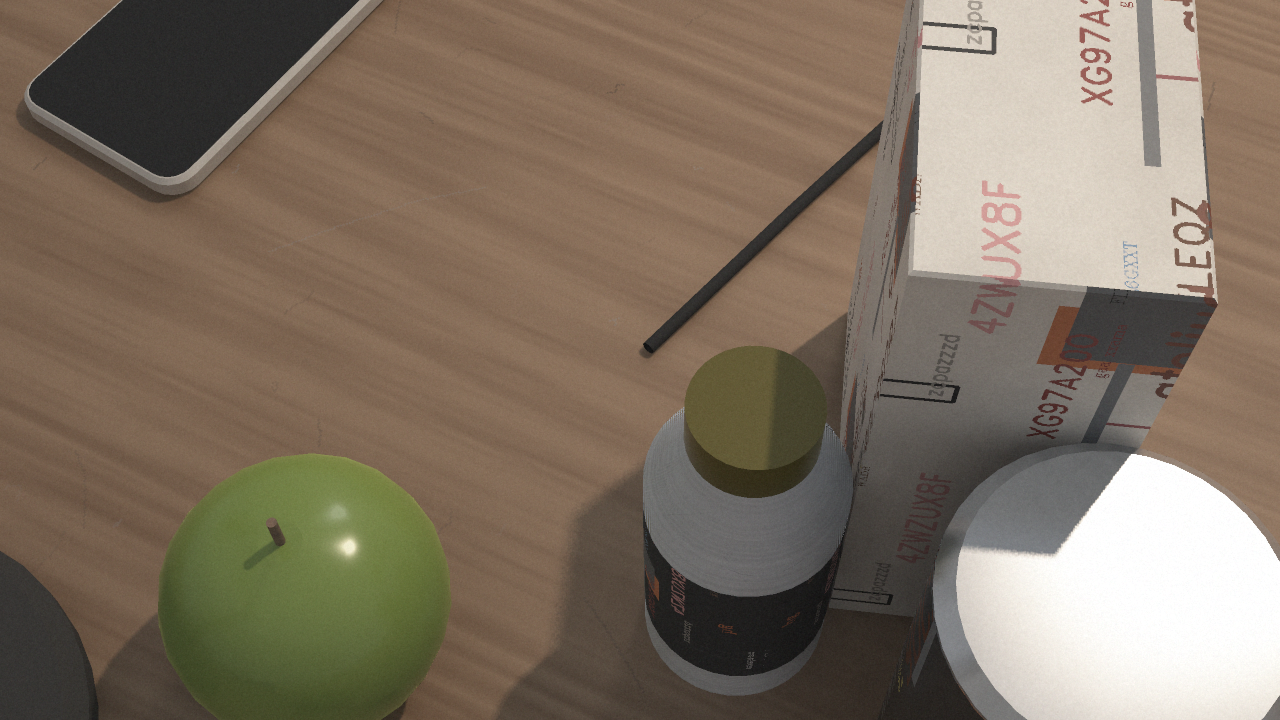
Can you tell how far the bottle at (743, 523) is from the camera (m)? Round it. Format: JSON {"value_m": 0.35}
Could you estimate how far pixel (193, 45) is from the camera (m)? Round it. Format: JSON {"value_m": 0.53}
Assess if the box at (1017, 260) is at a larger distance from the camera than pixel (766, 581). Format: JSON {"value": false}
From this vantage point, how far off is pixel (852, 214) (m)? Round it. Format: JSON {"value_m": 0.50}
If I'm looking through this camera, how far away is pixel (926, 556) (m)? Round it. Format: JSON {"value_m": 0.40}
